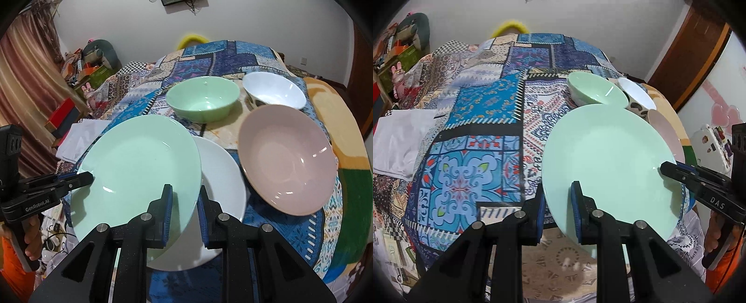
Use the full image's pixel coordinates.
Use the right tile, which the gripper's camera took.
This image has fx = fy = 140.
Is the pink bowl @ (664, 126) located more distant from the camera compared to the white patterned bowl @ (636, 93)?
no

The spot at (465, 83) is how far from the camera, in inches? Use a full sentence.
The estimated depth of the spot at (465, 83) from the camera is 14.7 inches.

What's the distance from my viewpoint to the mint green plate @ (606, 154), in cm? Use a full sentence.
The mint green plate @ (606, 154) appears at a camera distance of 15.2 centimetres.

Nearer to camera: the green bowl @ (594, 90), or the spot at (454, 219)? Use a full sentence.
Of the green bowl @ (594, 90) and the spot at (454, 219), the lower depth value goes to the spot at (454, 219).

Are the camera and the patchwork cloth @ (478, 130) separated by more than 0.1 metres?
yes

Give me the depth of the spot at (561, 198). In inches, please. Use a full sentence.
The spot at (561, 198) is at a depth of 4.3 inches.

